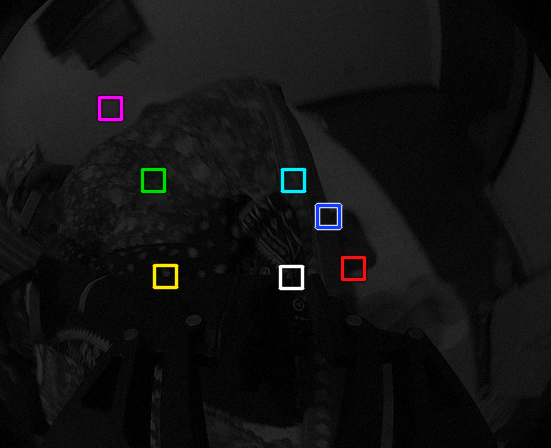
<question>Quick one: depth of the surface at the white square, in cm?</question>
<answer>20.2 cm</answer>
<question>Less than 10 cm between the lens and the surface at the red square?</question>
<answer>no</answer>
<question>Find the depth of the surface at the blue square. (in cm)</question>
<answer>27.2 cm</answer>
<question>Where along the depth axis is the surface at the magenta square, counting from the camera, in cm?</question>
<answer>89.6 cm</answer>
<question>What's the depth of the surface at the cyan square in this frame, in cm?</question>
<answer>32.4 cm</answer>
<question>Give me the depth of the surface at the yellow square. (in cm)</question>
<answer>18.6 cm</answer>
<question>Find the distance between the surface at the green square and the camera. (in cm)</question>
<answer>36.3 cm</answer>
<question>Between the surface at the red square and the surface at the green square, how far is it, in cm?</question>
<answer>37.5 cm</answer>
